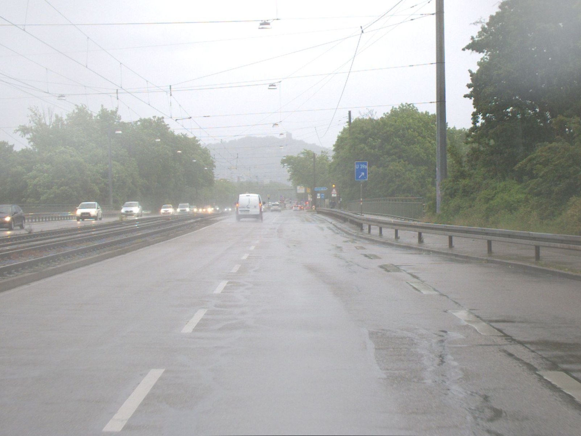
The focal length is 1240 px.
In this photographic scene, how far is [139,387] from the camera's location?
1024cm

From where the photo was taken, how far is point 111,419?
884 cm

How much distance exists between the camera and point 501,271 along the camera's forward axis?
2686 centimetres

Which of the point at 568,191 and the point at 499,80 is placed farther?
the point at 499,80

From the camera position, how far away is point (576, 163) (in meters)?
38.9

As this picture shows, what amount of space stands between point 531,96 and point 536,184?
15.7ft

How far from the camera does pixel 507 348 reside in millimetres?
13115

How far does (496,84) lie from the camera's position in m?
49.2

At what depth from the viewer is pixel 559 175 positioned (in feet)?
128

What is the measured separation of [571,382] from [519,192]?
1408 inches

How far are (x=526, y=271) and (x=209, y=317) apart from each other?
12.2 metres

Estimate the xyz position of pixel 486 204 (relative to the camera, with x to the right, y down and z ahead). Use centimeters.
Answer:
(820, -55, 5192)

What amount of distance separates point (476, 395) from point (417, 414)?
1.04 meters

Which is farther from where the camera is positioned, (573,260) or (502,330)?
(573,260)

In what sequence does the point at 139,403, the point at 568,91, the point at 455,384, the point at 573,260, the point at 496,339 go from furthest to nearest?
the point at 568,91, the point at 573,260, the point at 496,339, the point at 455,384, the point at 139,403

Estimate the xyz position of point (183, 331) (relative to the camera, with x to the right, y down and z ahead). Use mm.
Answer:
(-1218, 1286, 14228)

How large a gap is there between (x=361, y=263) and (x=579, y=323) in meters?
44.9

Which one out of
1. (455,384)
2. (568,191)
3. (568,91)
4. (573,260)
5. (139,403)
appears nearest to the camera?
(139,403)

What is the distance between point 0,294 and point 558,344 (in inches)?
361

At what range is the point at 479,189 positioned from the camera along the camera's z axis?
54.8 meters

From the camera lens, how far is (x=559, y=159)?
40.1 meters

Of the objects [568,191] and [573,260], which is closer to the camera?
[573,260]

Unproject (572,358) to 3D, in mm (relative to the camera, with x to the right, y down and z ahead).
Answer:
(2822, 1396, 12404)
